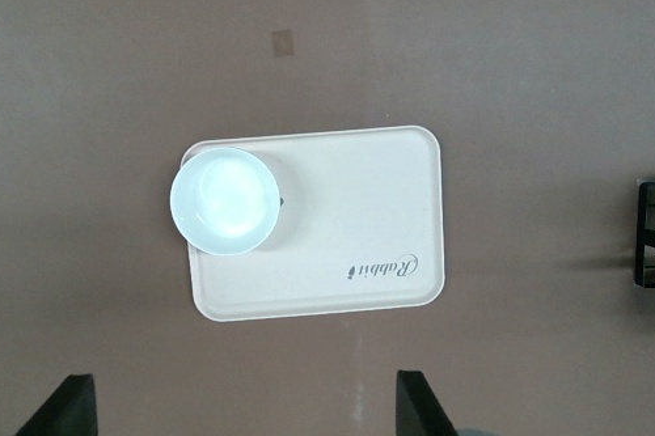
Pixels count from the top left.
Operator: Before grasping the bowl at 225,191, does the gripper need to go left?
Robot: yes
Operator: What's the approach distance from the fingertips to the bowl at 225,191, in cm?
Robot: 43 centimetres
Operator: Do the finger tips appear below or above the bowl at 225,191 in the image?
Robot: below
